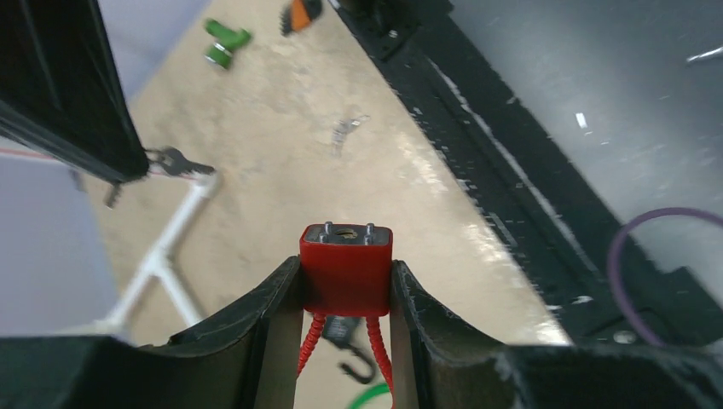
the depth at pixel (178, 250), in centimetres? 67.6 centimetres
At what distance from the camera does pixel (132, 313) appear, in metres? 0.716 metres
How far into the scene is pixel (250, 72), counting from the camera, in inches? 24.7 inches
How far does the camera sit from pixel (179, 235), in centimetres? 66.1 centimetres
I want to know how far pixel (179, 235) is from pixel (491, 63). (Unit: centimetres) 58.3 centimetres
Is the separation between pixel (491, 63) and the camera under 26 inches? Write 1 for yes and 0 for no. 1
